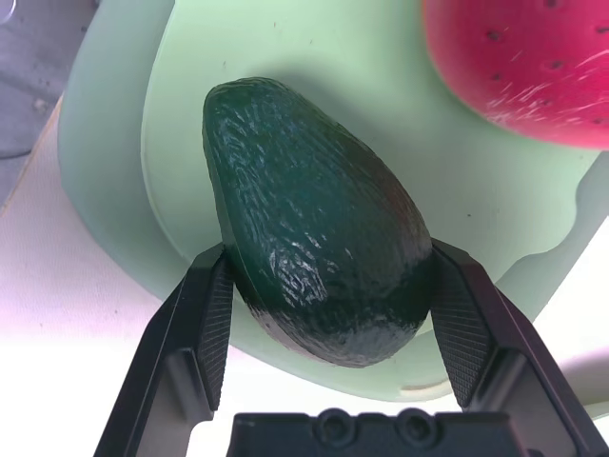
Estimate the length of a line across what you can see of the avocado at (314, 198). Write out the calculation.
Real span ≈ 9.0 cm
Opposite edges: (279, 83), (365, 366)
Apparent span = √((365 - 279)² + (366 - 83)²) = 296 px
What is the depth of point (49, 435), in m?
0.16
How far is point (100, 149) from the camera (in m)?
0.14
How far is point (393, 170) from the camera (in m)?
0.15
